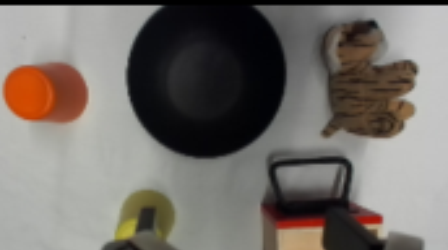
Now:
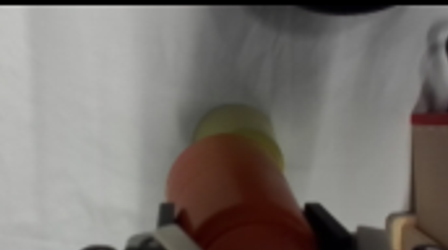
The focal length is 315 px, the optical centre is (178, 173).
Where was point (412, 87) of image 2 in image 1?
[260, 189]
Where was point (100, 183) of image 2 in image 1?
[57, 236]
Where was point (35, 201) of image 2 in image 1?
[10, 245]
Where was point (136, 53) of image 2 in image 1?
[86, 155]
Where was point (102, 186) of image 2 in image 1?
[59, 237]
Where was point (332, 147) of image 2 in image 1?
[212, 222]
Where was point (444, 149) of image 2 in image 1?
[268, 233]
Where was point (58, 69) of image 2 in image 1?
[34, 160]
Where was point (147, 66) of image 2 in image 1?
[92, 163]
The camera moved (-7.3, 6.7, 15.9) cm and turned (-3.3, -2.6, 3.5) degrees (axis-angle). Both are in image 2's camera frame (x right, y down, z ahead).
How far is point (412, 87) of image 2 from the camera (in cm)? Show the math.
Match in image 1: (260, 189)
Lens distortion: small
Without the rotation = (260, 189) rotated by (3.3, 2.6, -3.5) degrees = (276, 165)
Parallax in x = 276 - 412 = -136 px
Pixels from centre = 276 - 178 = 98 px
Depth = (focal length * move right - pixels from centre * move ahead) / parallax = (315 * (-7.3) - 98 * 15.9) / (-136) = (-2299.5 - 1558.2) / (-136) = -3857.7 / (-136) = 28.4 cm
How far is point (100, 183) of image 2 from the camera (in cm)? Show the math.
Match in image 1: (57, 236)
Lens distortion: small
Without the rotation = (57, 236) rotated by (3.3, 2.6, -3.5) degrees = (78, 223)
Parallax in y = 223 - 183 = 40 px
Pixels from centre = 223 - 173 = 50 px
Depth = (focal length * move down - pixels from centre * move ahead) / parallax = (315 * 6.7 - 50 * 15.9) / 40 = (2110.5 - 795) / 40 = 1315.5 / 40 = 32.9 cm
